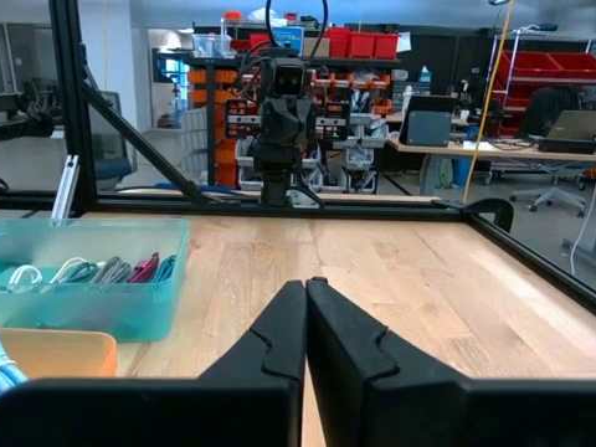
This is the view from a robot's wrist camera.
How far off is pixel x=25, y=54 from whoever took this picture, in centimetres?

about 441.3 cm

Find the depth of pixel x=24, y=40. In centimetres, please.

about 437.0 cm

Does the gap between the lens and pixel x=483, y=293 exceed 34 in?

no

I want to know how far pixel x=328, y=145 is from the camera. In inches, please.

about 93.4 in

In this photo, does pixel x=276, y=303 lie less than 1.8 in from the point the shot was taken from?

no

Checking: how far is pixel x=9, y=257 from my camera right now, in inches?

about 20.1 in

